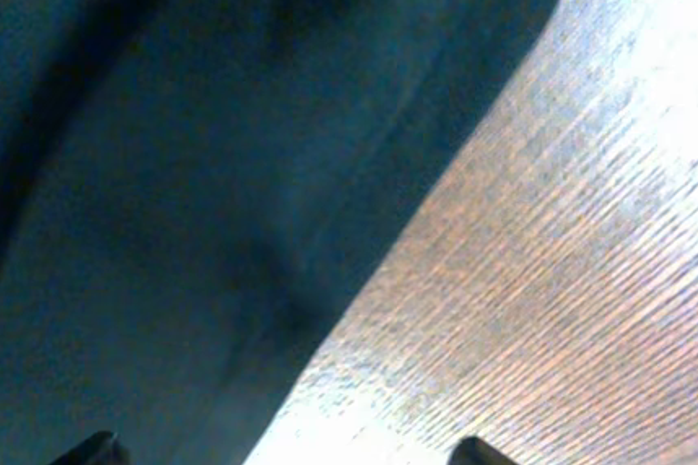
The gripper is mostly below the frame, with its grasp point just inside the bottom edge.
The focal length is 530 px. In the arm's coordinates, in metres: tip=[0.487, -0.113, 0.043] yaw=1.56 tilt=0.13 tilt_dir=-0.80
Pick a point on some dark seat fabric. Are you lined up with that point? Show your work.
Dark seat fabric: pixel (254, 145)
Going straight down, the gripper lands at: (306, 311)
Error right in the picture ~ -0.012 m
Error up in the picture ~ 0.044 m
Picture right, in the arm's axes = (cos(yaw), sin(yaw)) = (cos(1.56), sin(1.56)) = (0.011, 1.000)
Picture up, in the arm's axes = (-sin(yaw), cos(yaw)) = (-1.000, 0.011)
Move = error right * picture right + error up * picture up = -0.012 * (0.011, 1.000) + 0.044 * (-1.000, 0.011) = (-0.044, -0.012) m
Target = tip + move = (0.487, -0.113) + (-0.044, -0.012) = (0.443, -0.125) m
Distance to move = sqrt((-0.044)**2 + (-0.012)**2) = 0.046 m
Lined up (within 0.02 m)? 0.046 >= 0.02, so no
